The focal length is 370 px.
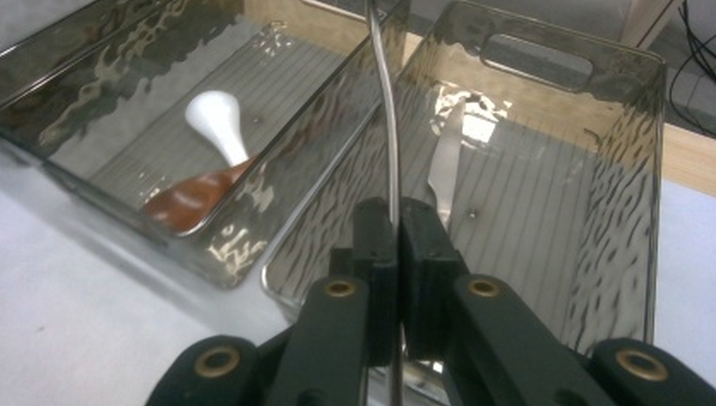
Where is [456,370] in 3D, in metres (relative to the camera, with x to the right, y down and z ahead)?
(0.019, 0.032, 0.071)

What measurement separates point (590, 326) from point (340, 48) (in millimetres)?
305

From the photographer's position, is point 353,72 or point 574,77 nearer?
point 353,72

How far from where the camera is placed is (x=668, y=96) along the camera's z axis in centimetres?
127.8

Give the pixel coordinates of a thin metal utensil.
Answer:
(387,100)

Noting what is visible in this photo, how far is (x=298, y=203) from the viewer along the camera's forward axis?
10.38 inches

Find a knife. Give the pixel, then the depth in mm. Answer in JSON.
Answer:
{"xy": [442, 165], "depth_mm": 286}

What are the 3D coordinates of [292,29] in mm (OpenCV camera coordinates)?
(-66, -174, 374)

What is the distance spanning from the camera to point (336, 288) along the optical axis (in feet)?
0.236

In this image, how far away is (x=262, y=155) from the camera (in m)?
0.196

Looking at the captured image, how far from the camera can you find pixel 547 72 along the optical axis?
11.47 inches

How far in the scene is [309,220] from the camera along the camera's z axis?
7.20 inches

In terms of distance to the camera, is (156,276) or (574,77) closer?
(156,276)

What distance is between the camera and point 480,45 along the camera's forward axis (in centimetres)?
30.1

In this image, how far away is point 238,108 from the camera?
29.9 centimetres

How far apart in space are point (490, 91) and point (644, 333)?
22.8 centimetres

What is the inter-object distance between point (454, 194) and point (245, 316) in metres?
0.166

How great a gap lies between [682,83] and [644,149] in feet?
5.007

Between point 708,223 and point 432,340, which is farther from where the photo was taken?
point 708,223
